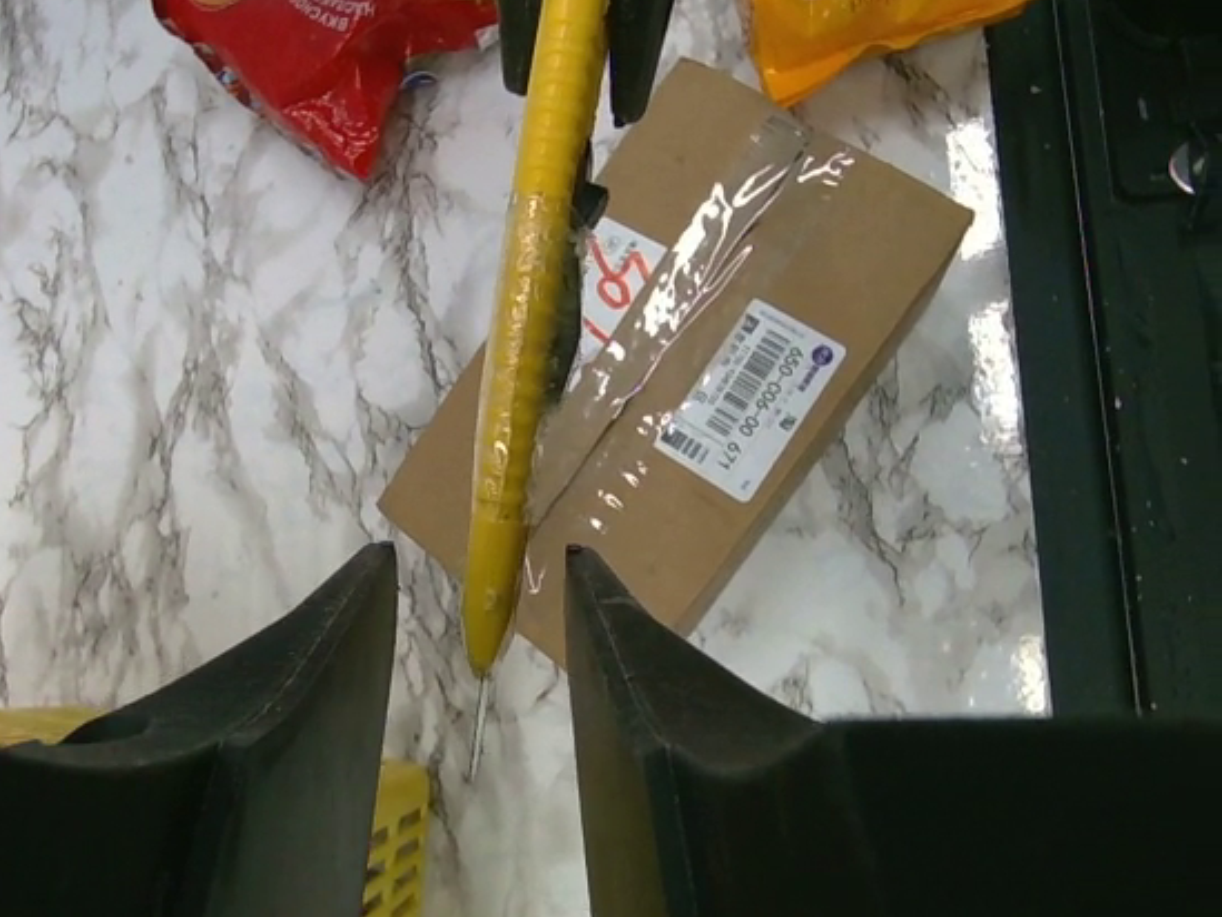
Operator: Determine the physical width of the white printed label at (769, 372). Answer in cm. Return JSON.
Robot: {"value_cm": 4.3}
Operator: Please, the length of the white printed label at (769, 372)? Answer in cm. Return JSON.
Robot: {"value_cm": 7.4}
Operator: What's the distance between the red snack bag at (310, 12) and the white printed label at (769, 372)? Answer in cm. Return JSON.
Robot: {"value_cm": 32.5}
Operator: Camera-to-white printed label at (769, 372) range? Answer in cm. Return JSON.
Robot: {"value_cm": 36.1}
